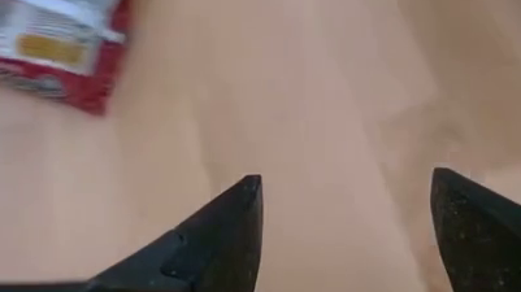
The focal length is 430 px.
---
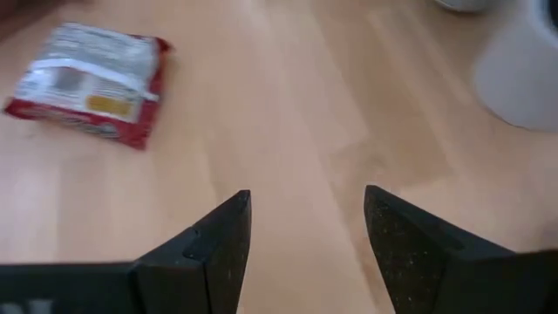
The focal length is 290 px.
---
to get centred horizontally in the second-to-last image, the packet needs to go right.
